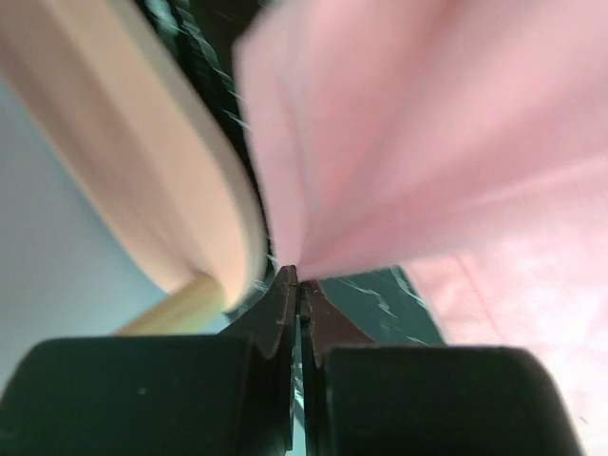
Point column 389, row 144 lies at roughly 16.2 cm from the camera.
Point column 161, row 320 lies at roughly 22.2 cm from the camera.
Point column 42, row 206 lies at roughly 30.2 cm from the camera.
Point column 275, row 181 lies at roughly 21.1 cm from the camera.
